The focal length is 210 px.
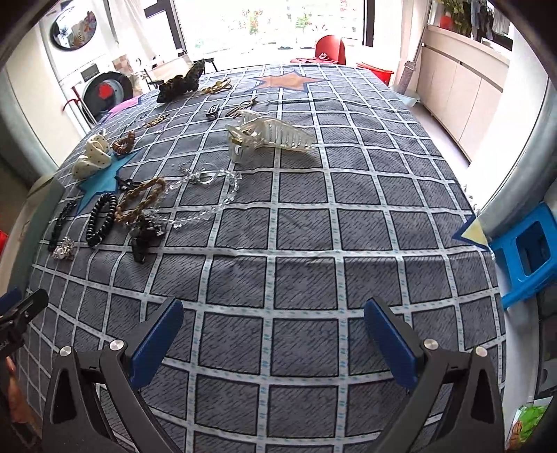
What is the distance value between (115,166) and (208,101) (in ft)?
0.590

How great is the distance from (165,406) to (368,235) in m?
0.176

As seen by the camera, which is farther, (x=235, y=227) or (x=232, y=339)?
(x=235, y=227)

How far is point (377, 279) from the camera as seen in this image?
0.399 feet

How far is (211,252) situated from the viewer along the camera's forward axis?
0.142 metres

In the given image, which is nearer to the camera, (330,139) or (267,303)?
(267,303)

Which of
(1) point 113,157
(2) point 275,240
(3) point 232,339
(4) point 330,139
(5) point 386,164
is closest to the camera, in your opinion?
(3) point 232,339

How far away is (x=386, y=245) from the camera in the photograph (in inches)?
5.22

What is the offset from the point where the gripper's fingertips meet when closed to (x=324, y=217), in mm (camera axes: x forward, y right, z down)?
(20, 36, -51)

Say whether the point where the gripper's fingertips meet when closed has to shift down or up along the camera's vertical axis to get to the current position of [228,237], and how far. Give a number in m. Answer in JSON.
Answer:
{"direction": "up", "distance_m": 0.037}

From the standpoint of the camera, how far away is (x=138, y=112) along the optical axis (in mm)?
341

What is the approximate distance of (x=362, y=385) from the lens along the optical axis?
90mm

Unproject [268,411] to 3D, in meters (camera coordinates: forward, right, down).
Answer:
(0.089, -0.002, 0.093)

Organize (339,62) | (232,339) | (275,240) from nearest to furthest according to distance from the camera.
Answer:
(232,339), (275,240), (339,62)

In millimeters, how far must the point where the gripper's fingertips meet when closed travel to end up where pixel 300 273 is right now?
22

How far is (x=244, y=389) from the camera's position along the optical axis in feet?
0.317

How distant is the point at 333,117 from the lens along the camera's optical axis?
0.738 ft

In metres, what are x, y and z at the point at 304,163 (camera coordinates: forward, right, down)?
(0.180, 0.028, -0.066)

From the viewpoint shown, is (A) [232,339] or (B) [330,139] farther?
(B) [330,139]

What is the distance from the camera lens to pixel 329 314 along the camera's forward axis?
0.377 ft

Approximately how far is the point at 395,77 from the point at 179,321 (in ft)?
6.791

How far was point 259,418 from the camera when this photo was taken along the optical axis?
8.6cm

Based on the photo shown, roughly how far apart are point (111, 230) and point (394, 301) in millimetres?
243

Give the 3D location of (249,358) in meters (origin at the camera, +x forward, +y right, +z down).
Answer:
(0.106, -0.013, 0.067)

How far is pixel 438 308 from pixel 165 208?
0.741ft

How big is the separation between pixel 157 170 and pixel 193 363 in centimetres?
19.4

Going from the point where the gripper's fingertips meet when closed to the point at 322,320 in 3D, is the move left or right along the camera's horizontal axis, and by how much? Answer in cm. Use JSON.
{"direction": "right", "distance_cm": 2.7}
